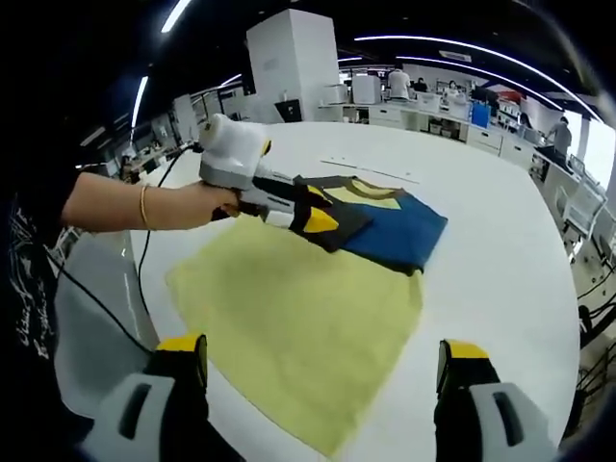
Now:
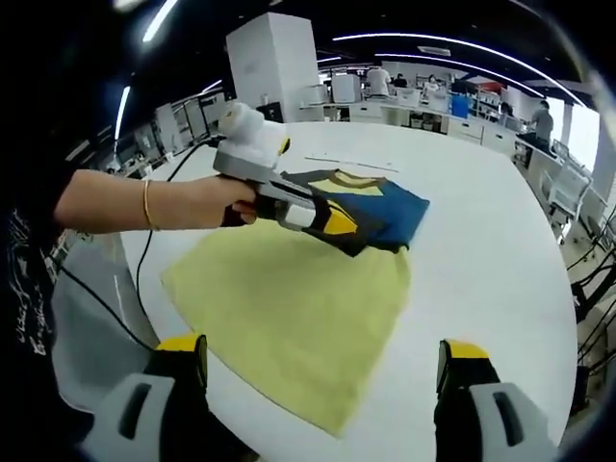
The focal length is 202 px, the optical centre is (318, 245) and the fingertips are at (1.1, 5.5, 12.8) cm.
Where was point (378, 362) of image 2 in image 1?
[380, 389]
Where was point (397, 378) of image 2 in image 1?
[397, 407]
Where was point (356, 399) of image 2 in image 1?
[355, 427]
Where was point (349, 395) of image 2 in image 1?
[347, 421]
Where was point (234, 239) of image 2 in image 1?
[236, 243]
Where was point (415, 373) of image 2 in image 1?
[418, 400]
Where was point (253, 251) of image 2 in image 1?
[255, 258]
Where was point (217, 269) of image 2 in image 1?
[218, 273]
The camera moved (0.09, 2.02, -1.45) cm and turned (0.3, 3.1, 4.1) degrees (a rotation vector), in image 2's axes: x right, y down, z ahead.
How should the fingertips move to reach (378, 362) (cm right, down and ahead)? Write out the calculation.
In image 1: (380, 389)
Lens distortion: too large to triangulate
Depth by eye: about 16.6 cm
Right of the camera: about 5.8 cm
Down from the camera: about 11.3 cm
Offset = (right, down, depth) - fingertips = (5.8, 11.3, 16.6) - (1.1, 5.5, 12.8) = (4.7, 5.8, 3.8) cm
Between the fingers? no
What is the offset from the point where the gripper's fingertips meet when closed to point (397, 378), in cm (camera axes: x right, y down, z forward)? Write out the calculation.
In image 1: (397, 407)
Lens distortion: too large to triangulate
Depth by eye: about 15.0 cm
Right of the camera: about 7.4 cm
Down from the camera: about 12.6 cm
Offset = (right, down, depth) - fingertips = (7.4, 12.6, 15.0) - (1.1, 5.5, 12.8) = (6.3, 7.1, 2.2) cm
Between the fingers? no
